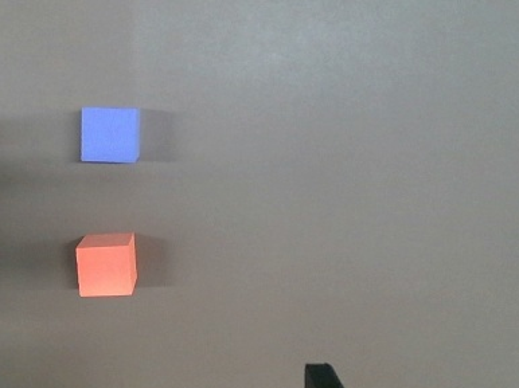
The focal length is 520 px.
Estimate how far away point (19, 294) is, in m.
0.680
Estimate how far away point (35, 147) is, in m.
0.644
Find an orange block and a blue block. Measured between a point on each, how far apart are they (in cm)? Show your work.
Orange block: at (104, 255), depth: about 60.9 cm
Blue block: at (109, 129), depth: about 57.8 cm
Gap across the image: about 14.5 cm
Depth gap = 60.9 - 57.8 = 3.1 cm
Total distance = sqrt(gap across the image^2 + depth gap^2) = sqrt(14.5^2 + 3.1^2) = 14.8 cm
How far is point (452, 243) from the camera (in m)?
0.665
